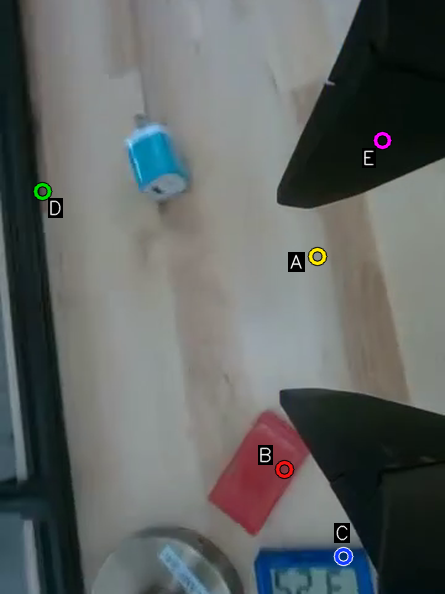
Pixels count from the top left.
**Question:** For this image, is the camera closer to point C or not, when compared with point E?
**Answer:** No

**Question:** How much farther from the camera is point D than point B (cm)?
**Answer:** 9.7 cm

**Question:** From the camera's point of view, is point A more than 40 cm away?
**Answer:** No

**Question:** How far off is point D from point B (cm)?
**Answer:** 27.1 cm

